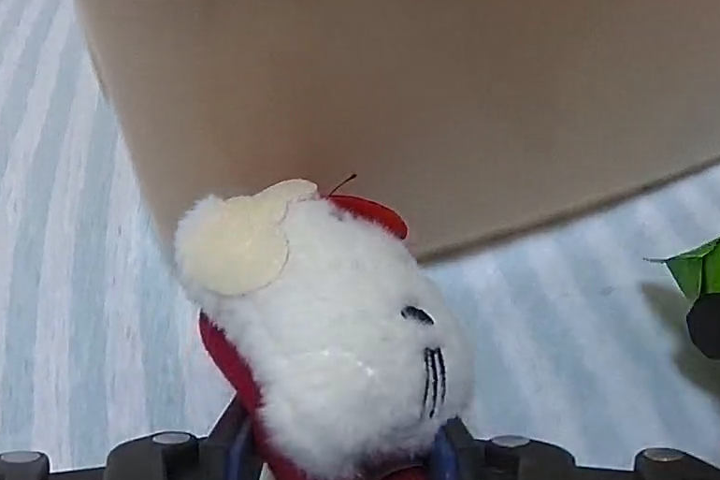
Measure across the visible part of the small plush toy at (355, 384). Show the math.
Real size ≈ 4.4 cm
Edge pixels: (255, 435), (463, 331)
Size in the image = √((463 − 255)² + (435 − 331)²) = 233 px
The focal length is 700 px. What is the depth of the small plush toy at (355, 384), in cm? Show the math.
Distance from the camera = focal length × real size / size in the image = 700 × 4.4 / 233 = 13.2 cm
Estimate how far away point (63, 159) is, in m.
0.283
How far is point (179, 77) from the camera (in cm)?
16.1
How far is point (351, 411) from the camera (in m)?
0.117
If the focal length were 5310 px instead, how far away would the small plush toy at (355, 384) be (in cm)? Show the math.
Distance from the camera = focal length × real size / size in the image = 5310 × 4.4 / 233 = 100.3 cm
